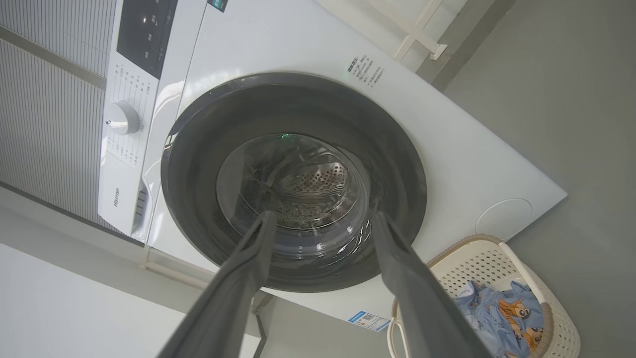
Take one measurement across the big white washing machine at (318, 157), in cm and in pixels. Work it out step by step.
Actual size ≈ 80.9 cm
Endpoints: (108, 78), (517, 232)
Apparent size = √((517 - 108)² + (232 - 78)²) = 437 px
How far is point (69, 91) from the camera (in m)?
1.26
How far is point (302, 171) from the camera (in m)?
0.50
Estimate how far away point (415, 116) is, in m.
0.38
